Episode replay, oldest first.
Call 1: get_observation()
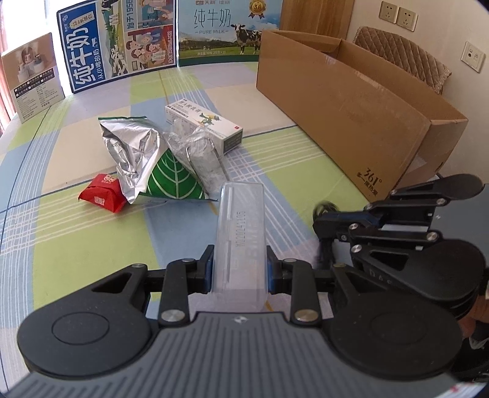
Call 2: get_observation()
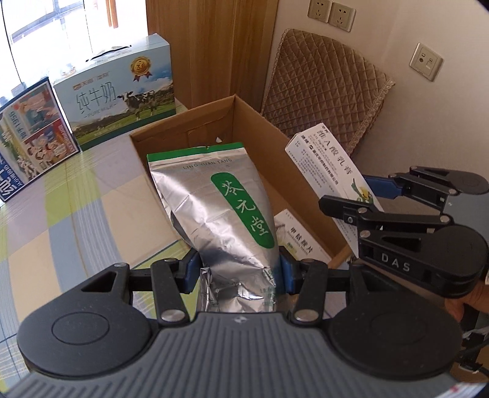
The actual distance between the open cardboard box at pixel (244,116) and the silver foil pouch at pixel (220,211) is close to 324 mm.
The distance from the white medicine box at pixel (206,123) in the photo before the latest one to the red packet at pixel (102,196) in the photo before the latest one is 158 mm.
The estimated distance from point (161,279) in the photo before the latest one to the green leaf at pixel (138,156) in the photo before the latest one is 178 mm.
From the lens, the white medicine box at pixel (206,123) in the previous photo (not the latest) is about 286 mm away.
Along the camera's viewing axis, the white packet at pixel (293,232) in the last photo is 368 mm out.
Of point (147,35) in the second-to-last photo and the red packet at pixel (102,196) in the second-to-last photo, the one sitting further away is point (147,35) in the second-to-last photo.
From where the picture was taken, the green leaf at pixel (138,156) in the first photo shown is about 230 mm away.
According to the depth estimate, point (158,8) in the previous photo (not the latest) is 363 mm from the camera.
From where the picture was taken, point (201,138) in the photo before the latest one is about 213 mm away.
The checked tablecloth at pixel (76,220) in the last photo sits 370 mm from the camera.
